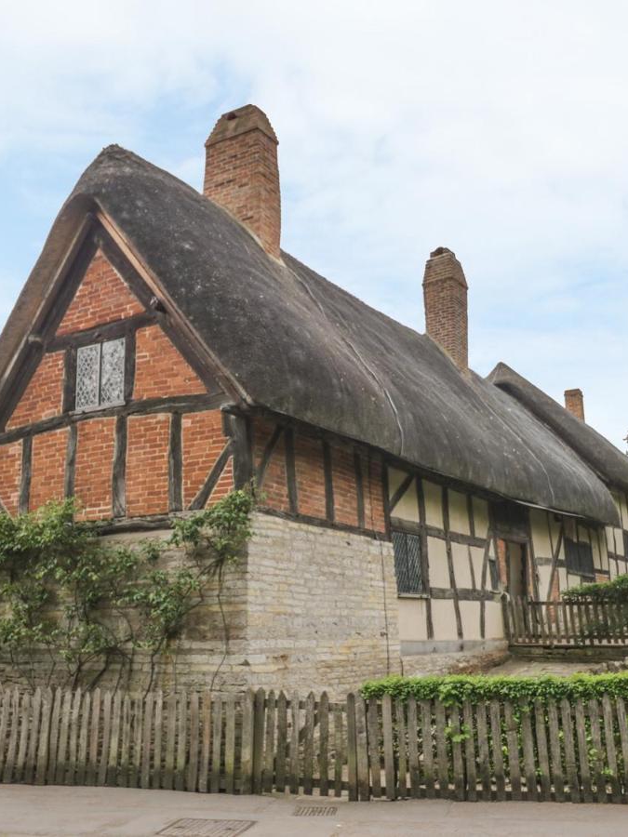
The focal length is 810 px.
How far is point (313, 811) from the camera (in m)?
6.535
